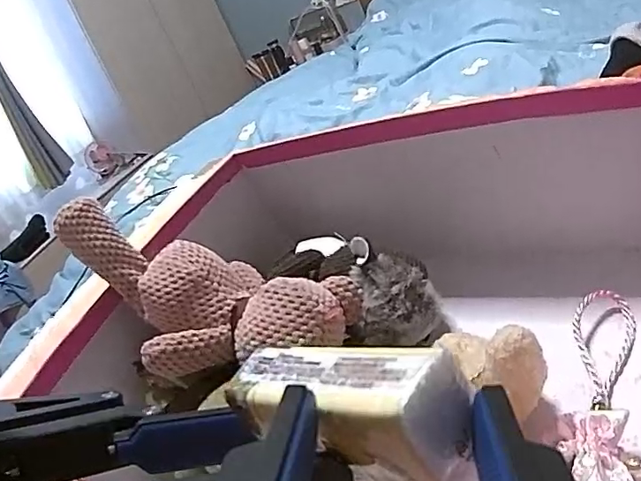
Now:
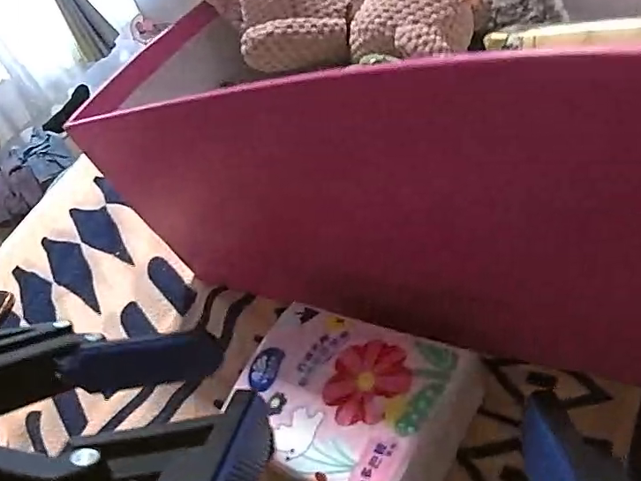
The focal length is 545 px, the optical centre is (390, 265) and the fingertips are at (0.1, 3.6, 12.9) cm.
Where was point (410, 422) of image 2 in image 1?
out of view
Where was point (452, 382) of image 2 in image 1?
out of view
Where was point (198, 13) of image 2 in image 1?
[106, 298]
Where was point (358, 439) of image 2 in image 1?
out of view
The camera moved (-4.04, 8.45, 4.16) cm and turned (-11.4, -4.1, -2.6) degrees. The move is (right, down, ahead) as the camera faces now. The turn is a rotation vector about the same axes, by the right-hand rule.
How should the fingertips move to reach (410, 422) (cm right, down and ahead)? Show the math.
Match in image 1: out of view, so can't triangulate
Estimated depth ≈ 13.6 cm
Right of the camera = (x − centre x) × depth / focal length = (410 − 390) × 13.6 / 545 = 0.5 cm
Down from the camera = (y − centre y) × depth / focal length = (422 − 265) × 13.6 / 545 = 3.9 cm
From the fingertips = (right, down, depth) − fingertips = (0.5, 3.9, 13.6) − (0.1, 3.6, 12.9) = (0.4, 0.3, 0.7) cm
If I closed now, would that point be between the fingertips? maybe
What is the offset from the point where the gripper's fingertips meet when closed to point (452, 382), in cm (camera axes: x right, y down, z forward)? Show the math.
Match in image 1: out of view, so can't triangulate
Estimated depth ≈ 14.1 cm
Right of the camera = (x − centre x) × depth / focal length = (452 − 390) × 14.1 / 545 = 1.6 cm
Down from the camera = (y − centre y) × depth / focal length = (382 − 265) × 14.1 / 545 = 3.0 cm
From the fingertips = (right, down, depth) − fingertips = (1.6, 3.0, 14.1) − (0.1, 3.6, 12.9) = (1.5, -0.6, 1.2) cm
If I closed now, would that point be between the fingertips? maybe
